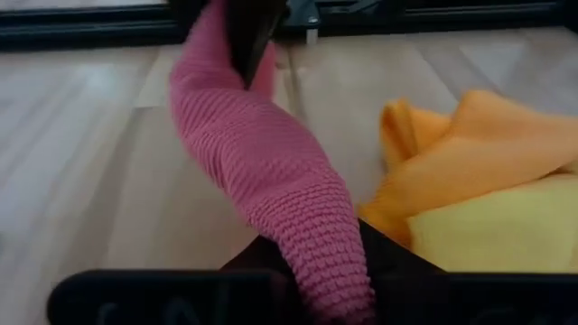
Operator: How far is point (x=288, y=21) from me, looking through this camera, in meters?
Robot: 0.314 meters, roughly.
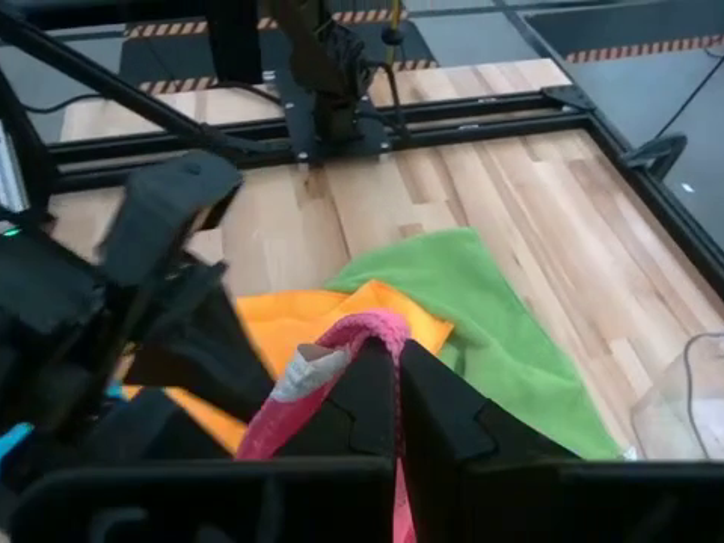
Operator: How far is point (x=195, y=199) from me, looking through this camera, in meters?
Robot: 0.153 meters, roughly.
